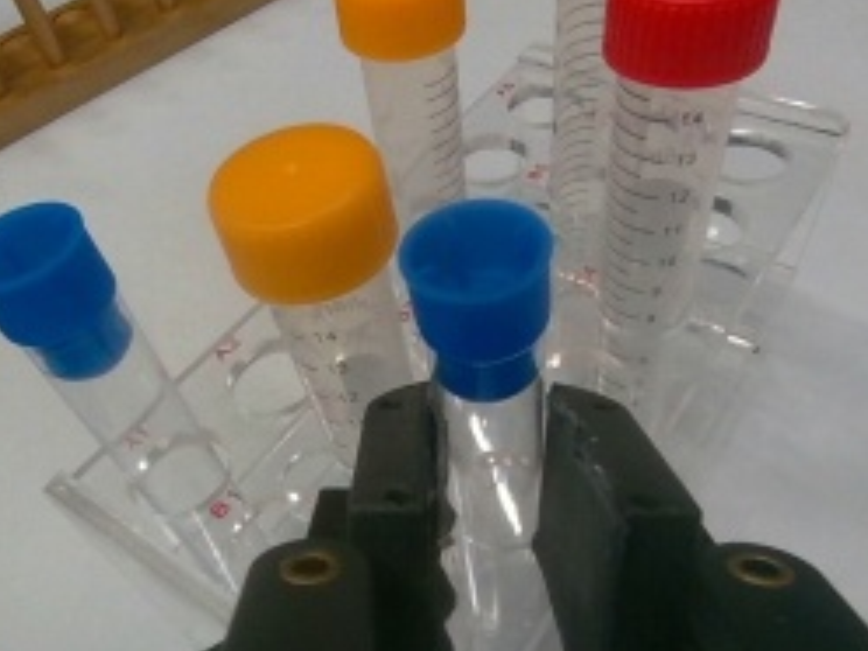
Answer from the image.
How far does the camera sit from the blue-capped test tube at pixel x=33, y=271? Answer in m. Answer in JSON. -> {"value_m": 0.088}
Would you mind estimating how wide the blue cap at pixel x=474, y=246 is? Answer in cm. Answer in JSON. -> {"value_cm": 1.2}
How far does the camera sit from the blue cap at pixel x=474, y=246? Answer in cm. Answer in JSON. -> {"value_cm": 6.8}
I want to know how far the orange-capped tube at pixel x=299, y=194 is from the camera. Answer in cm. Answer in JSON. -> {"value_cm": 8.3}
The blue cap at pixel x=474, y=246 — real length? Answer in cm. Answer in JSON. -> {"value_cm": 2.0}
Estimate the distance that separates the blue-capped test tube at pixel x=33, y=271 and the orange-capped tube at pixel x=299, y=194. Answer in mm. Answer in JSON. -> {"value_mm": 33}
